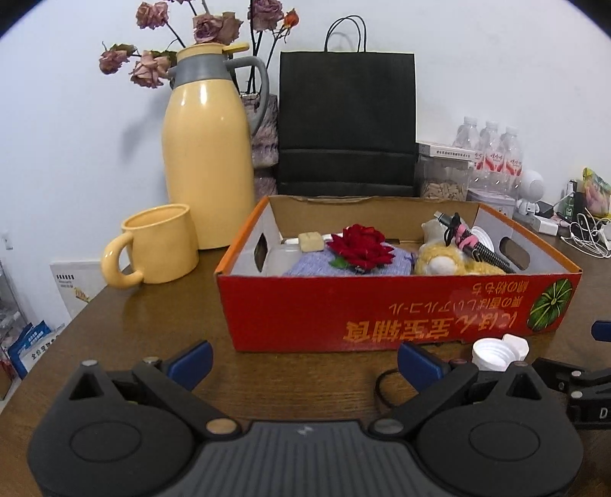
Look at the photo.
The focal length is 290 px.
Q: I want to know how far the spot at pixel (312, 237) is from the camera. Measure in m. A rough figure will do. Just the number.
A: 0.27
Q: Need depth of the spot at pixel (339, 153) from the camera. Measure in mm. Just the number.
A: 490
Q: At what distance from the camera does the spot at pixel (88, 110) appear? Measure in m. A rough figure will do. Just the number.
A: 0.53
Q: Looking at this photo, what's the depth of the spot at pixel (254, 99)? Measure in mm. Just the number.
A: 436
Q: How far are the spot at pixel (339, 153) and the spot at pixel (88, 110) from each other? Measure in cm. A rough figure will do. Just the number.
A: 74
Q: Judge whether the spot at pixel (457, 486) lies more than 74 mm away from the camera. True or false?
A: False.
